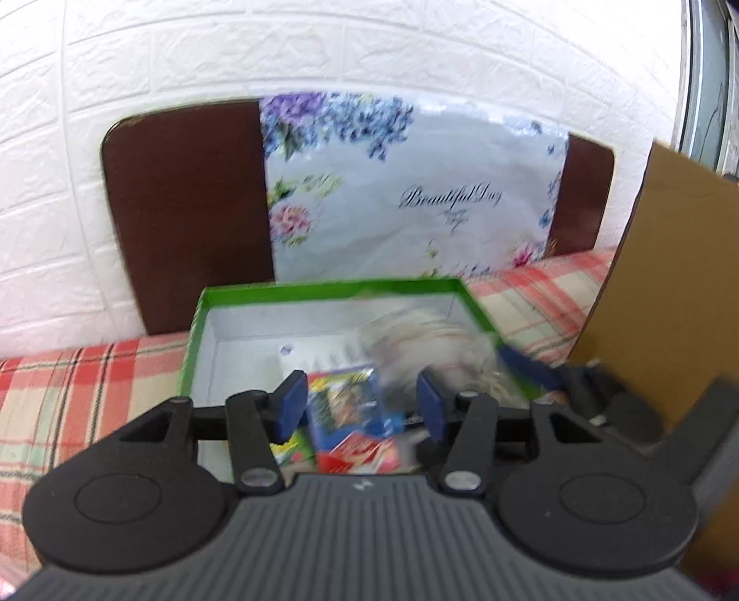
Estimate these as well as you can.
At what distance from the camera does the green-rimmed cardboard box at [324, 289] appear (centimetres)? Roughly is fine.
approx. 34 cm
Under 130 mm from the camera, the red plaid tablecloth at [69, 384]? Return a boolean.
false
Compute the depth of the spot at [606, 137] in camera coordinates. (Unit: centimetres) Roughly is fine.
approx. 51 cm
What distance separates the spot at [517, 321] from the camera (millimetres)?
approx. 416 mm
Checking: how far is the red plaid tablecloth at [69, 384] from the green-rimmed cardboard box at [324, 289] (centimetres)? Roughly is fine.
approx. 31 cm
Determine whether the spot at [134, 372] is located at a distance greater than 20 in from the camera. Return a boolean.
false
